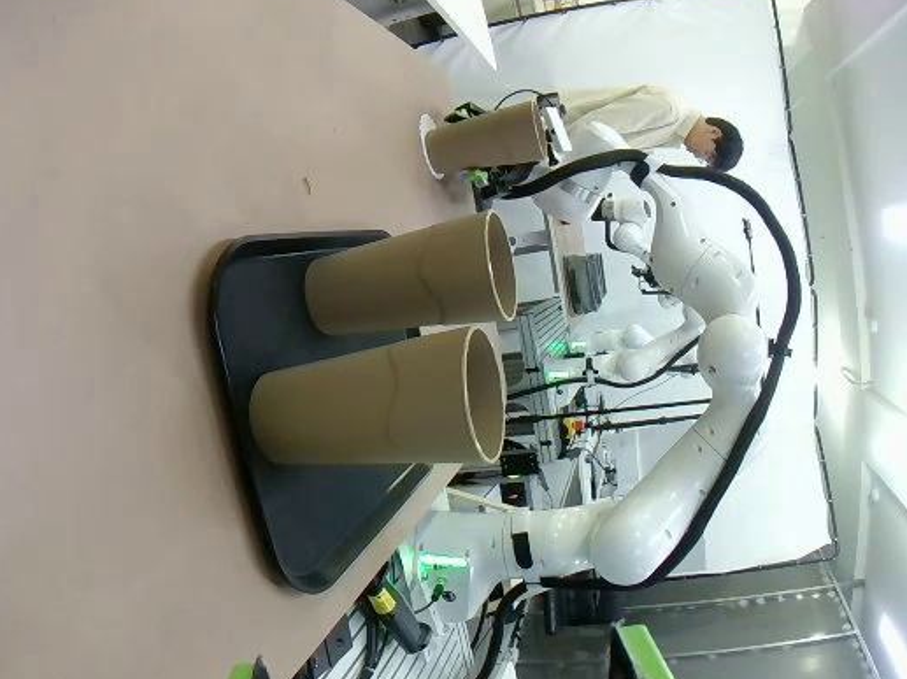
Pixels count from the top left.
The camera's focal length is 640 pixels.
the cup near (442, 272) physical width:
71mm
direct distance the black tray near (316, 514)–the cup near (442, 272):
209mm
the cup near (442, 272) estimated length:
168mm
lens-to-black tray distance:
488mm
